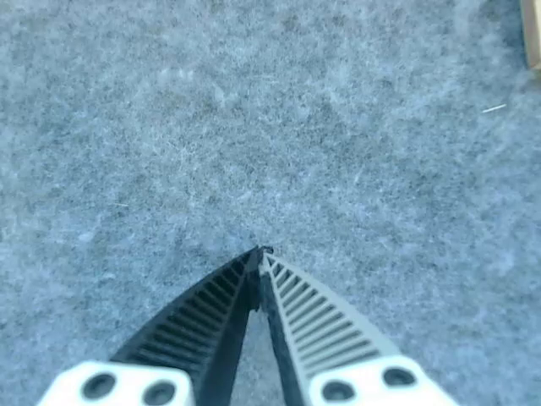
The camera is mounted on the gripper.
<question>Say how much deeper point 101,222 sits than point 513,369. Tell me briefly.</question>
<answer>It's 2.7 centimeters deeper.</answer>
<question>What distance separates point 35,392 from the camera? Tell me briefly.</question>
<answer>I'd say 14.5 centimeters.</answer>
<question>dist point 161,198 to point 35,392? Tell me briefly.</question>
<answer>Estimated: 8.9 centimeters.</answer>
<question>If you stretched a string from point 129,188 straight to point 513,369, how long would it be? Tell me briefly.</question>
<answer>Roughly 14.5 centimeters.</answer>
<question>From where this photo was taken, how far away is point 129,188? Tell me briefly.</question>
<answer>It's about 14.6 centimeters away.</answer>
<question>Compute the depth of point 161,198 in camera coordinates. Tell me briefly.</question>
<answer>Roughly 14.3 centimeters.</answer>
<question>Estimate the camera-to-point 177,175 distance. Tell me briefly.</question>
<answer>The depth is 14.3 centimeters.</answer>
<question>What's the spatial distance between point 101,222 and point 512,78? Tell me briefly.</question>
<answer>Straight line: 15.4 centimeters.</answer>
